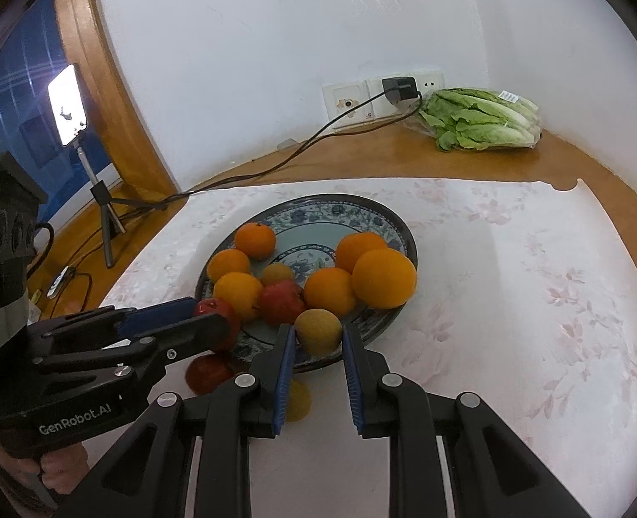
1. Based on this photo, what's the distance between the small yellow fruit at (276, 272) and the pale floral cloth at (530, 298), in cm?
18.4 cm
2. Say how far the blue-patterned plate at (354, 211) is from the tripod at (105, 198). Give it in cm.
44.9 cm
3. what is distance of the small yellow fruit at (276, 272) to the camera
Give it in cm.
18.5 cm
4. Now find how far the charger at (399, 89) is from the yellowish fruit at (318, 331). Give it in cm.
43.3 cm
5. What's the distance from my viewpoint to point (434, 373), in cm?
12.7 cm
